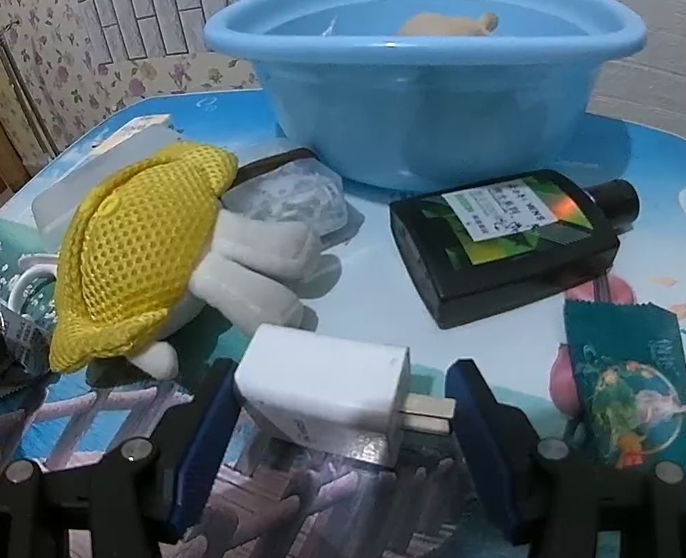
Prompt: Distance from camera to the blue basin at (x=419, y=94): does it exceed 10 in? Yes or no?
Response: no

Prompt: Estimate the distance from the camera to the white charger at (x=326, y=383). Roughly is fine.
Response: roughly 4 in

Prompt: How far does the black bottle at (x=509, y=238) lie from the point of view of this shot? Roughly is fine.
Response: roughly 6 in

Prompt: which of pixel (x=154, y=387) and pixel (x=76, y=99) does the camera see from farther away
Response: pixel (x=76, y=99)

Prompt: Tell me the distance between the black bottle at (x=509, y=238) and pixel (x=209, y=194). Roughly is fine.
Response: roughly 5 in

